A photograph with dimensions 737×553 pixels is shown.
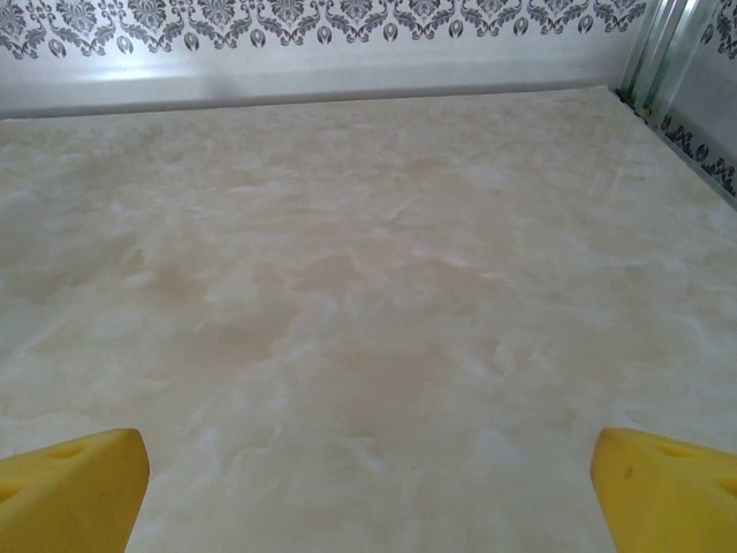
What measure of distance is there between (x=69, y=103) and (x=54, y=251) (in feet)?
0.793

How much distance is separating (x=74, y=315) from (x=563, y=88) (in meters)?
0.461

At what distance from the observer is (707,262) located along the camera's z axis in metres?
0.249

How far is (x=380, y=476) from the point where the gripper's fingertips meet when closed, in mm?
87

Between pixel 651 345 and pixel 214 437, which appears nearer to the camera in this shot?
pixel 214 437

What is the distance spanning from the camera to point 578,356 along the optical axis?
207 mm

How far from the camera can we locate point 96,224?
28.7cm

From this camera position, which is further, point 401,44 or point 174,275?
point 401,44

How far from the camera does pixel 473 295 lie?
0.773 ft

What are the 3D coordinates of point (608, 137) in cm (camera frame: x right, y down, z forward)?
(18.6, -11.2, 34.9)

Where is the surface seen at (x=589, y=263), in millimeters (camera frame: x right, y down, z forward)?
(122, -10, 250)

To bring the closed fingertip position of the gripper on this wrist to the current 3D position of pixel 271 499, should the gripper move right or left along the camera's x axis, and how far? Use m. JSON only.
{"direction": "left", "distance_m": 0.037}

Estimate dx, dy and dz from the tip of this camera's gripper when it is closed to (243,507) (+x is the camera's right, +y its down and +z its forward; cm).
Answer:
(-4.6, 4.7, 7.1)

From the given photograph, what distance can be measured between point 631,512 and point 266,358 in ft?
0.526

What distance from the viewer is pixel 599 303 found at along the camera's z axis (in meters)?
0.230

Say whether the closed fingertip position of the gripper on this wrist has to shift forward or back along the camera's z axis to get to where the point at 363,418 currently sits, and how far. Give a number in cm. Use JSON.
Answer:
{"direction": "forward", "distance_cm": 9.5}

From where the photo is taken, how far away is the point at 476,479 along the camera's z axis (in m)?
0.170

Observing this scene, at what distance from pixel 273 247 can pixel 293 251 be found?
13 mm

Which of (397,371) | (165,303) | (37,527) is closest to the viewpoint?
(37,527)

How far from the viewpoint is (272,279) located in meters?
0.248

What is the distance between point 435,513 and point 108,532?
0.114m

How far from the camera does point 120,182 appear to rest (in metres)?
0.319

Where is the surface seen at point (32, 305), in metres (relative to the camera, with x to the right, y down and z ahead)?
(-0.178, 0.013, 0.238)

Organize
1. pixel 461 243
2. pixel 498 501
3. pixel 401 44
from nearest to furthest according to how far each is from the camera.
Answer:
pixel 498 501 → pixel 461 243 → pixel 401 44

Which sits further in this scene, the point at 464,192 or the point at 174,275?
the point at 464,192

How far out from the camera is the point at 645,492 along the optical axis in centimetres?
7.8

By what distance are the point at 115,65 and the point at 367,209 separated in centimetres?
30.1
